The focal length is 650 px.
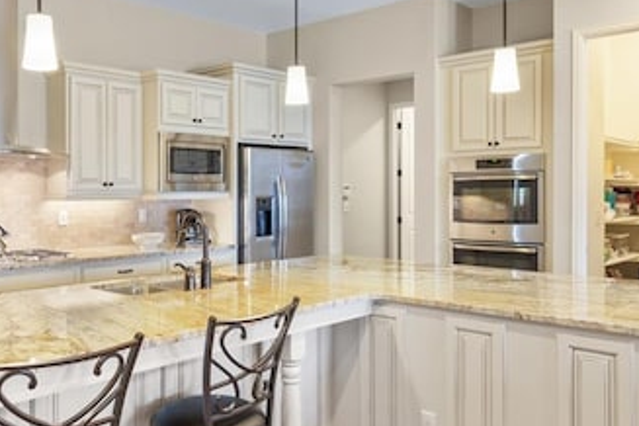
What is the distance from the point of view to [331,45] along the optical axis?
19.1 feet

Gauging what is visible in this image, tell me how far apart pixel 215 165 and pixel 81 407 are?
3.35 metres

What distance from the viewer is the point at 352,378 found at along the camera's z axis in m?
2.99

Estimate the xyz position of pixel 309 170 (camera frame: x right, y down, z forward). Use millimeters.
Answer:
(-109, -375, 5911)

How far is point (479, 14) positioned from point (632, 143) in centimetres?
158

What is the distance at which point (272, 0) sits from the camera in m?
5.27

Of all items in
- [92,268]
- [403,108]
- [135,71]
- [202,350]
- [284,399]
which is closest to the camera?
[202,350]

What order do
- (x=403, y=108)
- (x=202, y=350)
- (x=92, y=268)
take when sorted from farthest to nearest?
(x=403, y=108), (x=92, y=268), (x=202, y=350)

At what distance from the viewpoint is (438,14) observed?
17.2ft

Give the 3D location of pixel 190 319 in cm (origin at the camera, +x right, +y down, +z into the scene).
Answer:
(-43, 36, 211)

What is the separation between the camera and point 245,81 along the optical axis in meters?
5.36

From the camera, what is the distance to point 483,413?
2.60m

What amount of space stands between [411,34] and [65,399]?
4.22m

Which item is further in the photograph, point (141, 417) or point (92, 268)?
point (92, 268)

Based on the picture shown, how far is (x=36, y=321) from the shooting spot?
202 centimetres

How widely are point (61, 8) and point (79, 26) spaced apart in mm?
173

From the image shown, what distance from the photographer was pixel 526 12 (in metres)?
5.40

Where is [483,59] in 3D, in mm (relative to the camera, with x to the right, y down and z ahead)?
(1179, -1122, 5013)

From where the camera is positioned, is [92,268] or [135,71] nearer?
[92,268]

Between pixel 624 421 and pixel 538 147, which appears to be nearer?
pixel 624 421

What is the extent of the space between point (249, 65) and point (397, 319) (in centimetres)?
348

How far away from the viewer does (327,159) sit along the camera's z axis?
594 cm

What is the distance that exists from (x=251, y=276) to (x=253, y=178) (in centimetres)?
225
